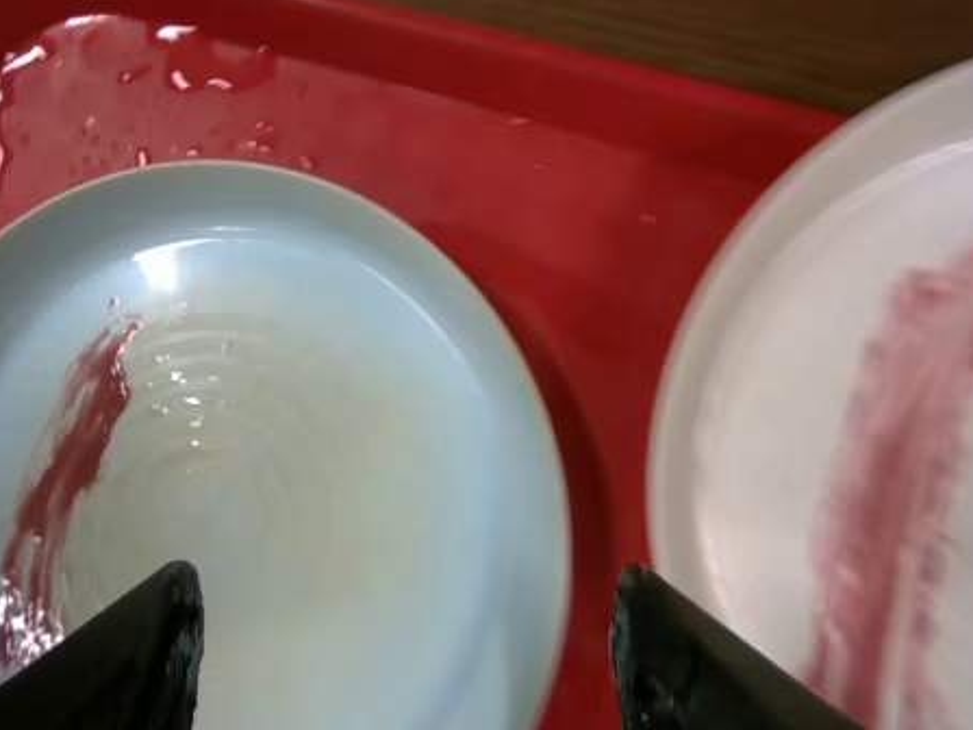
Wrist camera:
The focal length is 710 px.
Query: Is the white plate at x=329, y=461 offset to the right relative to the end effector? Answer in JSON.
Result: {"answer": false}
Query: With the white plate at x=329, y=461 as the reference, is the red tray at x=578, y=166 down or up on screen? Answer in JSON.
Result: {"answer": "up"}
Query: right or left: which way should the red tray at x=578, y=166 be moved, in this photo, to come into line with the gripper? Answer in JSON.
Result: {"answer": "left"}
